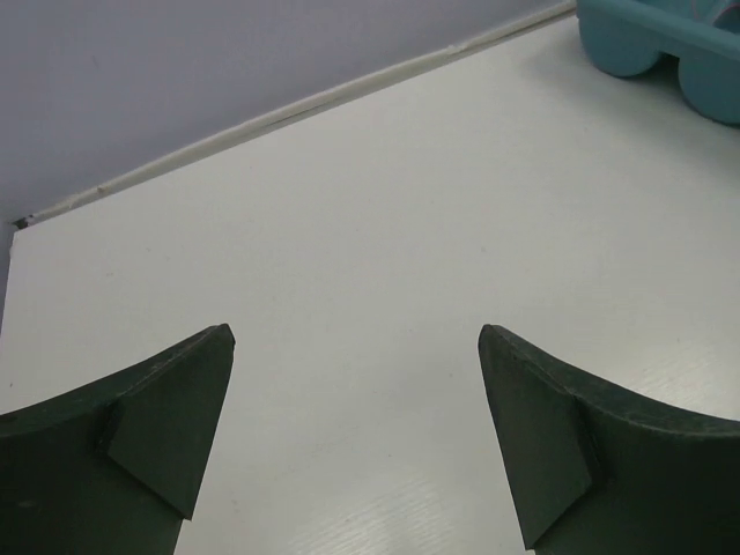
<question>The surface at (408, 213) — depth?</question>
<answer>Depth: 45.4 centimetres.</answer>
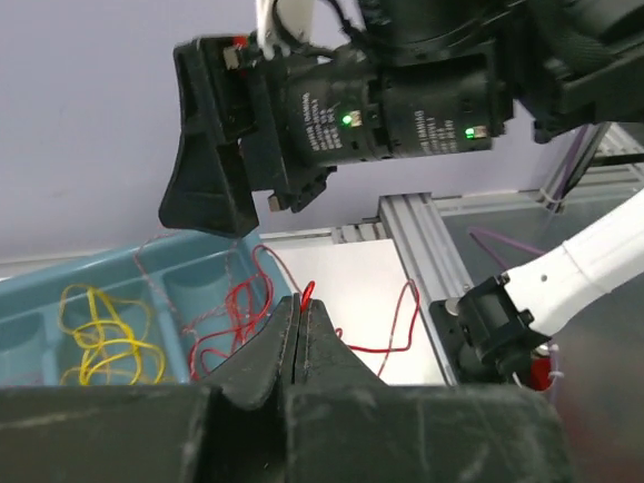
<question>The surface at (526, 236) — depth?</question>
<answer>Depth: 71.2 centimetres.</answer>
